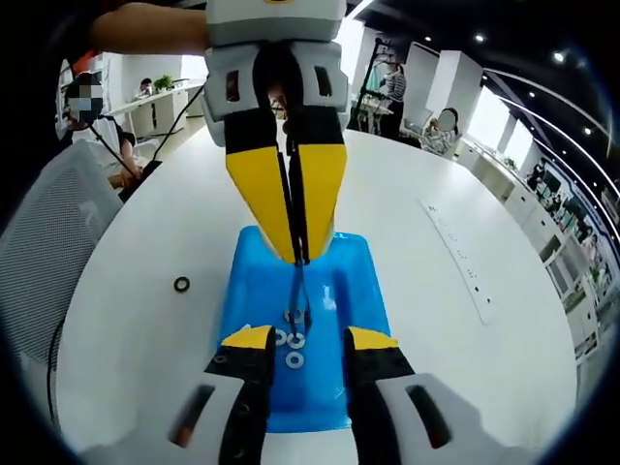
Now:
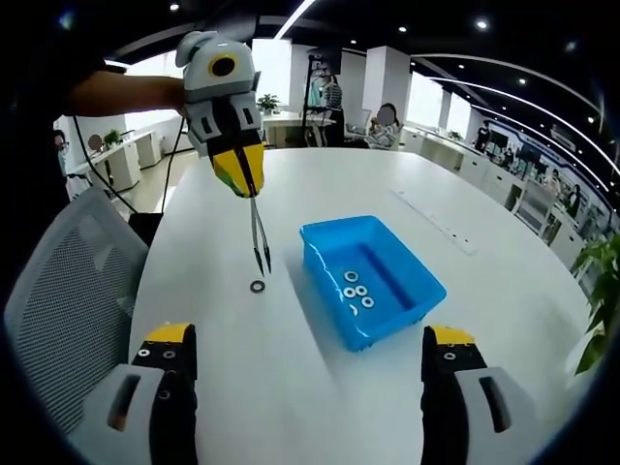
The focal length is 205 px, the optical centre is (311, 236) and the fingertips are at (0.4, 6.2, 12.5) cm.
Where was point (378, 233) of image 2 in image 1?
[359, 264]
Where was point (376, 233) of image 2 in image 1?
[357, 263]
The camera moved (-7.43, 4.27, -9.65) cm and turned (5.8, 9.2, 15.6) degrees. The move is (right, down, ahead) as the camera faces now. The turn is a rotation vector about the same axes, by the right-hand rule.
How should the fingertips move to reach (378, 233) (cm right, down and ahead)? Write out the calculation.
Match in image 1: (359, 264)
Lens distortion: small
Corrected for the turn = (359, 264) rotated by (-5.8, -9.2, -15.6) degrees = (335, 275)
Parallax in x = 335 - 378 = -43 px
Pixels from centre = 335 - 311 = 24 px
Depth = (focal length * move right - pixels from centre * move ahead) / parallax = (205 * (-7.43) - 24 * (-9.65)) / (-43) = (-1523.15 - (-231.6)) / (-43) = -1291.55 / (-43) = 30.0 cm
Right of the camera ≈ 10.2 cm
Down from the camera ≈ -0.4 cm
From the fingertips = (right, down, depth) - fingertips = (10.2, -0.4, 30.0) - (0.4, 6.2, 12.5) = (9.8, -6.6, 17.5) cm
Between the fingers? no
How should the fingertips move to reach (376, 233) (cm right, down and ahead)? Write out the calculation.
Match in image 1: (357, 263)
Lens distortion: small
Corrected for the turn = (357, 263) rotated by (-5.8, -9.2, -15.6) degrees = (332, 274)
Parallax in x = 332 - 376 = -44 px
Pixels from centre = 332 - 311 = 21 px
Depth = (focal length * move right - pixels from centre * move ahead) / parallax = (205 * (-7.43) - 21 * (-9.65)) / (-44) = (-1523.15 - (-202.65)) / (-44) = -1320.5 / (-44) = 30.0 cm
Right of the camera ≈ 9.9 cm
Down from the camera ≈ -0.4 cm
From the fingertips = (right, down, depth) - fingertips = (9.9, -0.4, 30.0) - (0.4, 6.2, 12.5) = (9.5, -6.6, 17.5) cm
Between the fingers? no
